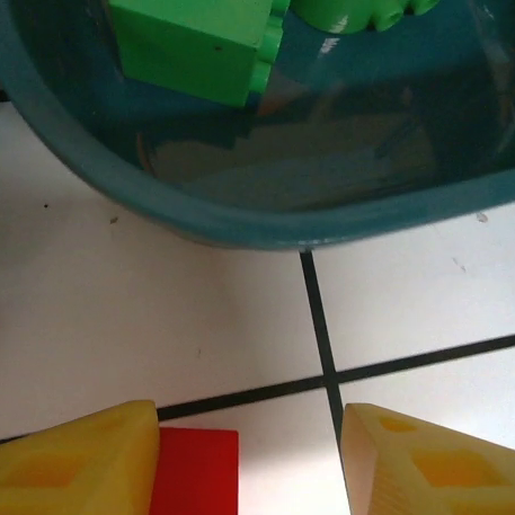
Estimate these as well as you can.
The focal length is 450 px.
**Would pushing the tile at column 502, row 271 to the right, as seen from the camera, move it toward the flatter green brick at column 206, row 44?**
No

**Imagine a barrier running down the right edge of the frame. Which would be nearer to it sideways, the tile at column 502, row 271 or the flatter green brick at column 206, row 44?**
The tile

